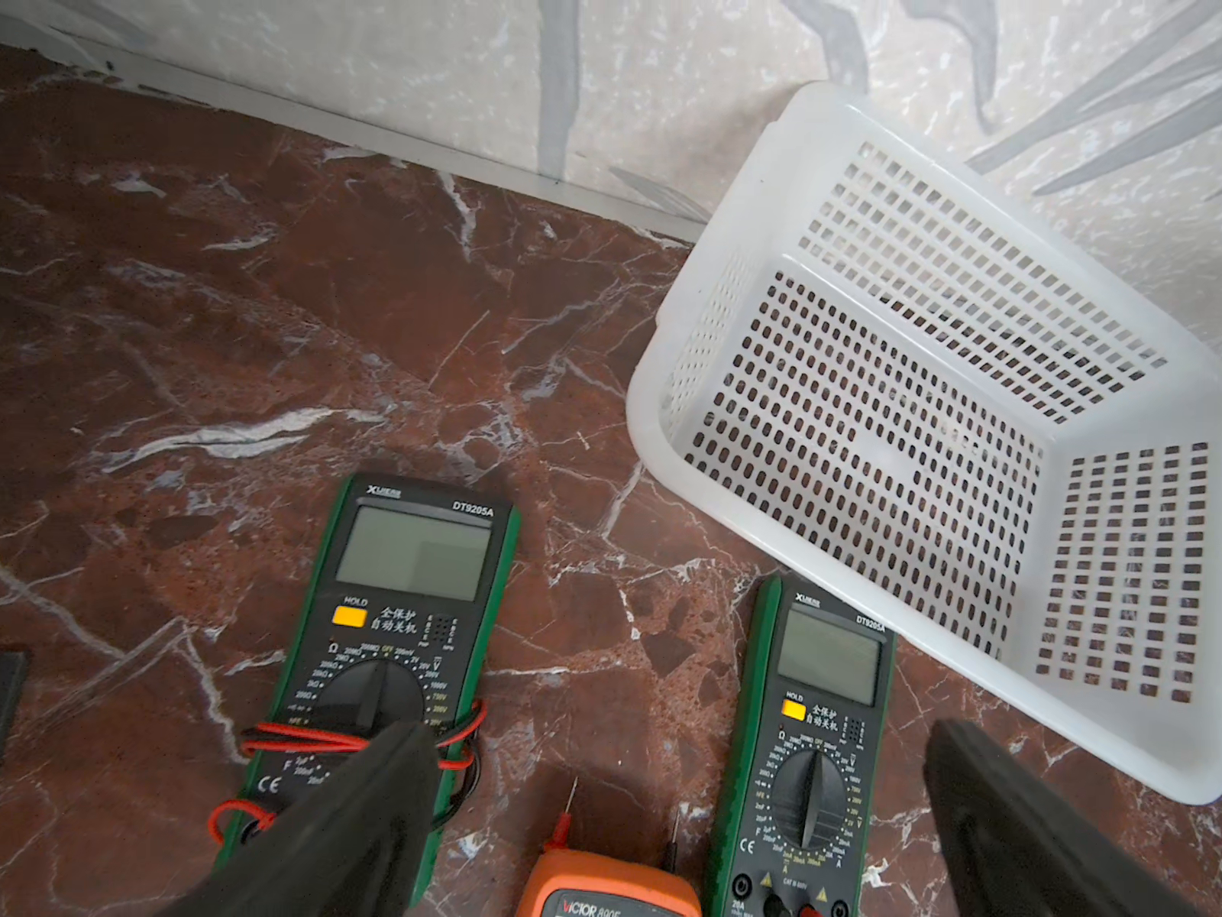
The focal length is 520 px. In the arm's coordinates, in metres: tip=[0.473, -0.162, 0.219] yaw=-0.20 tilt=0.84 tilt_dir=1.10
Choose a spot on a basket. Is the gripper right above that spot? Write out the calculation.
Basket: at (882, 444)
Where the gripper would land: (574, 678)
Gap right in the picture ≈ 0.209 m
Gap up in the picture ≈ 0.143 m
Picture right, in the arm's axes = (cos(yaw), sin(yaw)) = (cos(-0.20), sin(-0.20)) = (0.980, -0.199)
Picture up, in the arm's axes = (-sin(yaw), cos(yaw)) = (0.199, 0.980)
Move = gap right * picture right + gap up * picture up = 0.209 * (0.980, -0.199) + 0.143 * (0.199, 0.980) = (0.233, 0.099) m
Target = tip + move = (0.473, -0.162) + (0.233, 0.099) = (0.706, -0.063) m
Length of the move = sqrt(0.233^2 + 0.099^2) = 0.253 m
Lined up (within 0.02 m)? 0.253 >= 0.02, so no
